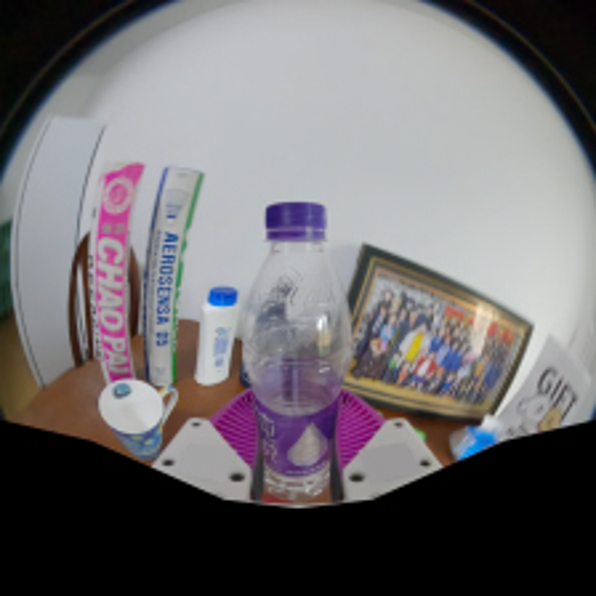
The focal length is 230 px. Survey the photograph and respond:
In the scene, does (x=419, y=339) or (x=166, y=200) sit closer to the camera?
(x=166, y=200)

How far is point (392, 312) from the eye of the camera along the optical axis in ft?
1.577

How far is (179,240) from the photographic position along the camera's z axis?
0.968 ft

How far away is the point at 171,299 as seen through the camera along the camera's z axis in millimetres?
323

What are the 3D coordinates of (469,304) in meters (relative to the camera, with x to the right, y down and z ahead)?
(0.410, 0.019, 0.448)

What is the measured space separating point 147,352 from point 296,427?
35.9 centimetres

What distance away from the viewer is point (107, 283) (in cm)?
22.3

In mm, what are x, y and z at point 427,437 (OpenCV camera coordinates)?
(308, 341, 418)

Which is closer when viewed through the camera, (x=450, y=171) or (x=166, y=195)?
(x=166, y=195)

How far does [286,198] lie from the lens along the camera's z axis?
51.3 cm

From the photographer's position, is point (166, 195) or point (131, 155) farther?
point (131, 155)

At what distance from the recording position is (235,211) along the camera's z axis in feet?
1.771

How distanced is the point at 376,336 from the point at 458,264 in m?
0.290

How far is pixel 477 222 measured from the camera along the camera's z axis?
0.440 m

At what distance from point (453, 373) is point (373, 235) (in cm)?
40.6

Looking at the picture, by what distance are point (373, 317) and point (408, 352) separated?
12.2 cm

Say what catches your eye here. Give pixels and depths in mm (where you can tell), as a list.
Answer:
- clear plastic bottle [294,333]
- small white cup [137,413]: 236 mm
- wooden table [67,400]
- framed group photograph [440,336]: 469 mm
- small white bottle [222,325]: 392 mm
- purple cap [296,219]: 94 mm

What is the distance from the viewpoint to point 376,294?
0.482 metres
